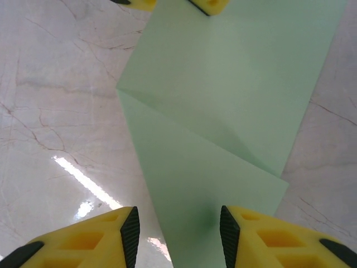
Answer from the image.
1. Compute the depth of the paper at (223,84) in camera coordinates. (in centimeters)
around 11.7 centimeters
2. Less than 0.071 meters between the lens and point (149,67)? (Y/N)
N
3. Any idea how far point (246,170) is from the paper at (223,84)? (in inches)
around 1.9 inches
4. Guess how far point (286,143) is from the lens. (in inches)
around 4.6 inches
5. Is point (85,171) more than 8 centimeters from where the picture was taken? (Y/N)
Y
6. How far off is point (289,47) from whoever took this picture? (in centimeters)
around 11.7 centimeters
